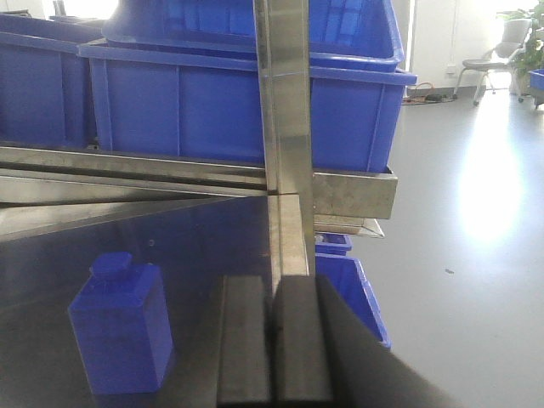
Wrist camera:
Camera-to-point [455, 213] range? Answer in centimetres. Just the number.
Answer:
218.8
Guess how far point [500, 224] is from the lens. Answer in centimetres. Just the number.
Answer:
205.2
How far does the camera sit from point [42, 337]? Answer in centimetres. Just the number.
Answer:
32.7
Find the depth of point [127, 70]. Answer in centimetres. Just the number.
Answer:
59.9
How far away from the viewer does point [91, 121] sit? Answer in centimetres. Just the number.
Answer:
70.1
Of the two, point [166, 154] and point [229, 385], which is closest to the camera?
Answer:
point [229, 385]
